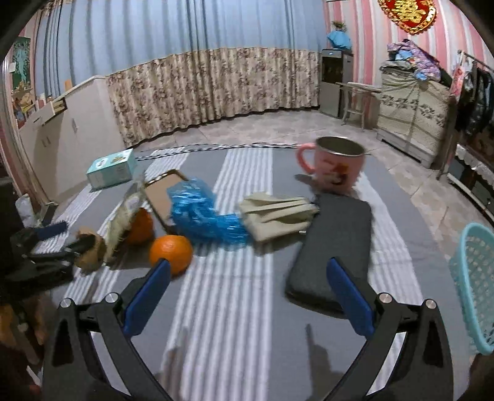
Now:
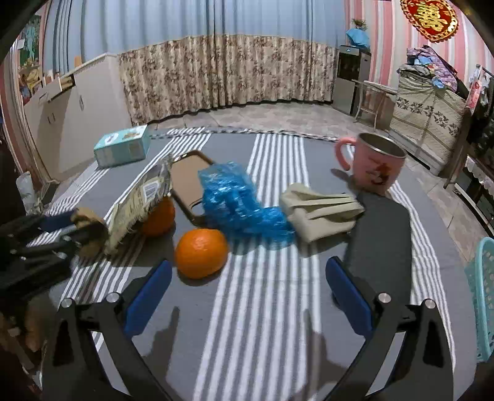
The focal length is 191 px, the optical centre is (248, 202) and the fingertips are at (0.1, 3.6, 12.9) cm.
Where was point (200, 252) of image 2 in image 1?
[167, 254]
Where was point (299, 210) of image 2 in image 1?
[251, 215]
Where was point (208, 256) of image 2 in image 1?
[174, 257]
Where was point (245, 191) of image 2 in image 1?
[204, 202]
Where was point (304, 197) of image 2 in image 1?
[259, 204]
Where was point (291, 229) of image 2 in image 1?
[246, 232]
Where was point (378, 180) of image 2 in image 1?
[338, 180]
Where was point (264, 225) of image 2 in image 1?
[219, 229]
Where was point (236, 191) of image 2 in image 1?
[195, 202]
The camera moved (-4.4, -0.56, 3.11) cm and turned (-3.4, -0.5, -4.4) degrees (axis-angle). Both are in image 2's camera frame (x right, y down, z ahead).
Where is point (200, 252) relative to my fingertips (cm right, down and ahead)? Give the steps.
Match in image 1: (167, 254)
Lens distortion: too large to triangulate
Depth ≈ 14.1 cm
Right of the camera ≈ -3.7 cm
Down from the camera ≈ 3.8 cm
From the fingertips = (right, down, depth) − fingertips = (-3.7, 3.8, 14.1) − (0.1, 3.6, 12.9) = (-3.8, 0.2, 1.2) cm
Between the fingers? maybe
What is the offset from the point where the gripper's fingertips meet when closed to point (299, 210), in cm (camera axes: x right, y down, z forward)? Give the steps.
Match in image 1: (251, 215)
Lens distortion: small
With the camera's turn undone = (251, 215) rotated by (3.4, 0.5, 4.4) degrees = (252, 204)
Parallax in x = 252 − 299 = -47 px
Pixels from centre = 252 − 248 = 4 px
Depth = (focal length × move right − pixels from centre × move ahead) ÷ parallax = (191 × (-4.4) − 4 × 3.11) ÷ (-47) = (-840.4 − 12.44) ÷ (-47) = -852.84 ÷ (-47) = 18.1 cm
Right of the camera ≈ 5.0 cm
Down from the camera ≈ 0.8 cm
From the fingertips = (right, down, depth) − fingertips = (5.0, 0.8, 18.1) − (0.1, 3.6, 12.9) = (4.9, -2.8, 5.2) cm
Between the fingers? no
